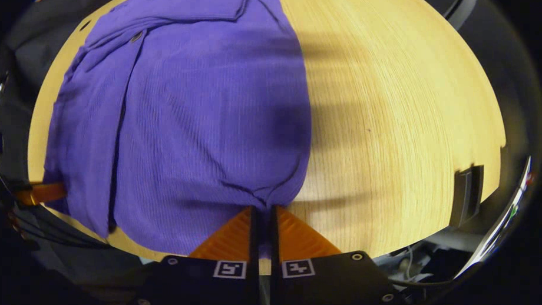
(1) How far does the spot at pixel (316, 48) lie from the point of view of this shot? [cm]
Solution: I'd say 16.5 cm.
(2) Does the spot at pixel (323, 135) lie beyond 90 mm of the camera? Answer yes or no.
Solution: Yes
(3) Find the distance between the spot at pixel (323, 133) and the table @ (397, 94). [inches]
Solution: Approximately 4.0 in.
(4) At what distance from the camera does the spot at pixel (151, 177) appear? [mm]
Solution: Its depth is about 144 mm.
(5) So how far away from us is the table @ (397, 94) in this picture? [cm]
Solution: 15.5 cm.
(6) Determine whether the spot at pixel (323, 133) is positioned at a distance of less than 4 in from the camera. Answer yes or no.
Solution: No
